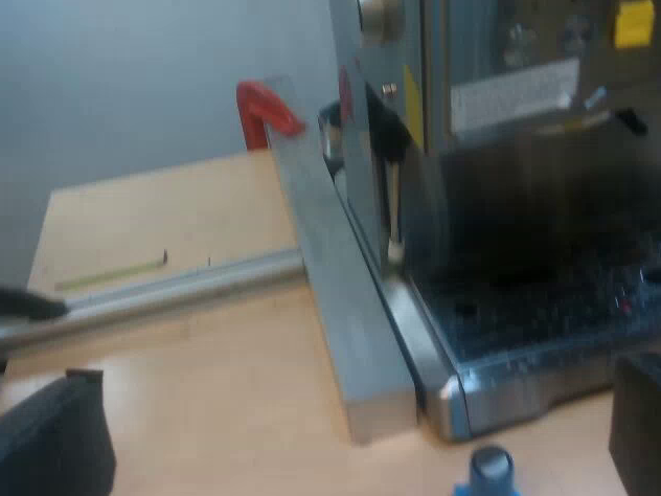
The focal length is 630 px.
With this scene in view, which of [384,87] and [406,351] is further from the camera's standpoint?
[406,351]

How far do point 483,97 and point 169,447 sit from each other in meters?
0.344

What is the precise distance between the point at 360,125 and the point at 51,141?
1.842ft

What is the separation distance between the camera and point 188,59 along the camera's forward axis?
2.854 ft

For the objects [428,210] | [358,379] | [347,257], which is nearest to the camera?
[358,379]

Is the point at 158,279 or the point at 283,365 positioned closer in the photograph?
the point at 283,365

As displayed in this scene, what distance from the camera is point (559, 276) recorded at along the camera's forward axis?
501 millimetres

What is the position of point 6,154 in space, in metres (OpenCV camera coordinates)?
(-0.440, -0.127, 0.880)

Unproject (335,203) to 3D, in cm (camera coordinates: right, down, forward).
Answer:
(0.5, -4.4, 62.5)

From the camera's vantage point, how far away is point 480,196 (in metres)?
0.501

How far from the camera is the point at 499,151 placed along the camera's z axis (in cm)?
48.0

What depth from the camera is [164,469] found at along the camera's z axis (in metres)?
0.471

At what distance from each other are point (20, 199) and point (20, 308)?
409 mm

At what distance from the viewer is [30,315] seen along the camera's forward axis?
22.43 inches

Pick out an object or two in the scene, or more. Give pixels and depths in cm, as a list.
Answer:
- aluminium rail (174,291): 59.1 cm
- grey metal block (341,301): 51.5 cm
- blue tamper (487,474): 36.4 cm
- espresso machine (519,207): 51.6 cm

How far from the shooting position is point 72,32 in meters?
0.824

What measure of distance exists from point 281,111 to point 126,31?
251 millimetres

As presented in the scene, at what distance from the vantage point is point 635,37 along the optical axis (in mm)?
328
